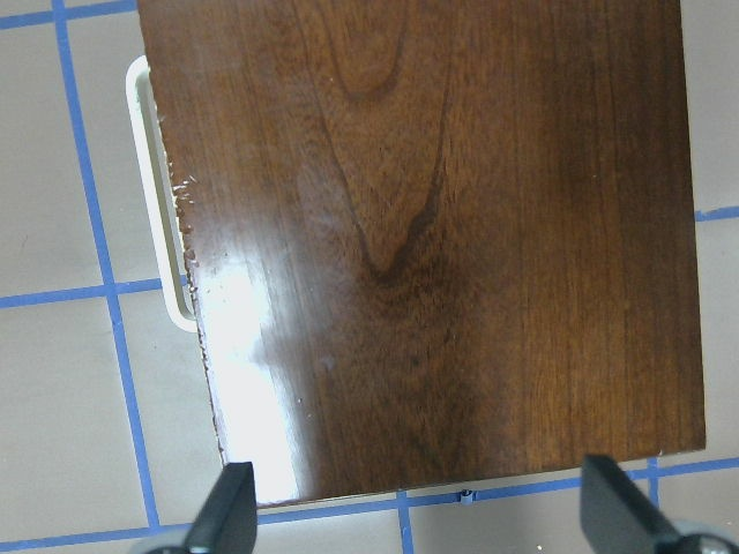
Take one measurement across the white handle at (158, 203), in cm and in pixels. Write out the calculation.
Real size ≈ 16.0 cm
Endpoints: (133, 63), (182, 329)
Size in pixels = √((182 − 133)² + (329 − 63)²) = 270 px
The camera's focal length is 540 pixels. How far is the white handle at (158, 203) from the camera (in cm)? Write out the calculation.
Distance = focal length × real size / size in pixels = 540 × 16.0 / 270 = 32.0 cm
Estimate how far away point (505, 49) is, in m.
0.26
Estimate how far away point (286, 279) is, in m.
0.27
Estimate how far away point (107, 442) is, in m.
0.51
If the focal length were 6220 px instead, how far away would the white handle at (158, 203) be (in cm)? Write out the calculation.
Distance = focal length × real size / size in pixels = 6220 × 16.0 / 270 = 368.6 cm
